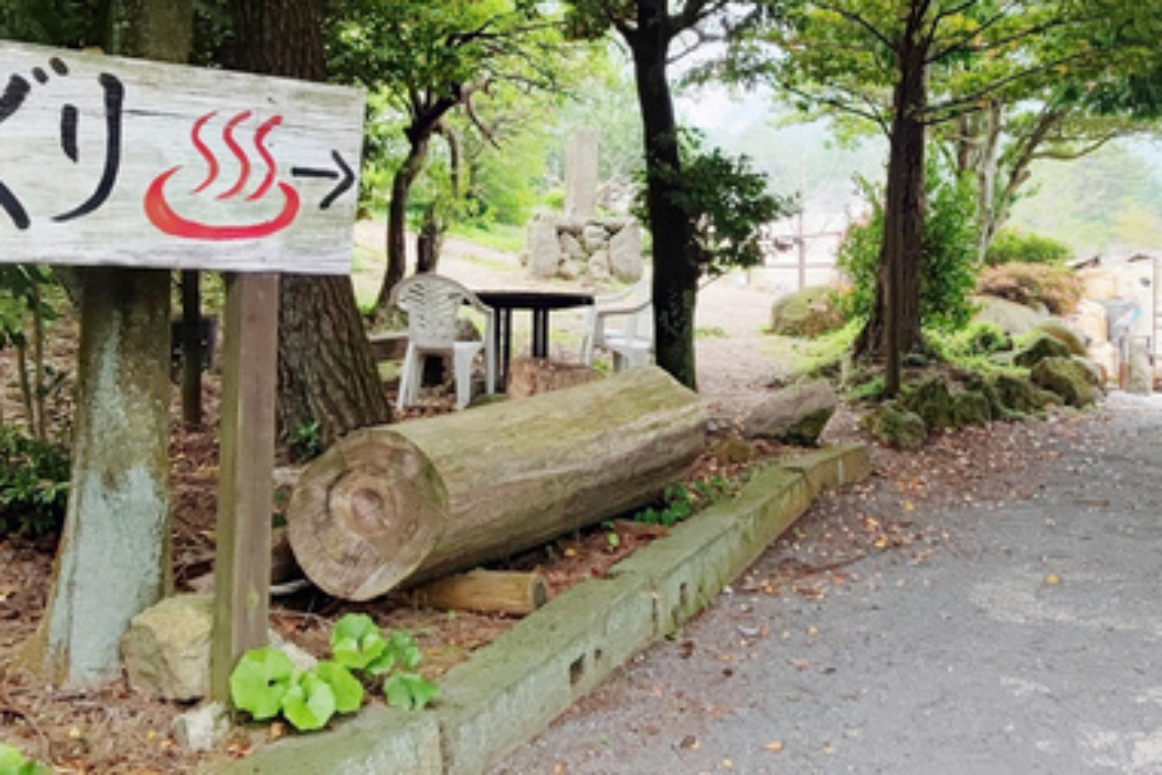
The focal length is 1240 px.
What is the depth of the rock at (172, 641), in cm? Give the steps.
Opposite edges: (178, 593), (178, 703)
Physical size ≈ 27.0 cm
Size in pixels = 703 − 593 = 110 px
Distance = focal length × physical size / size in pixels = 1240 × 27.0 / 110 = 304.4 cm
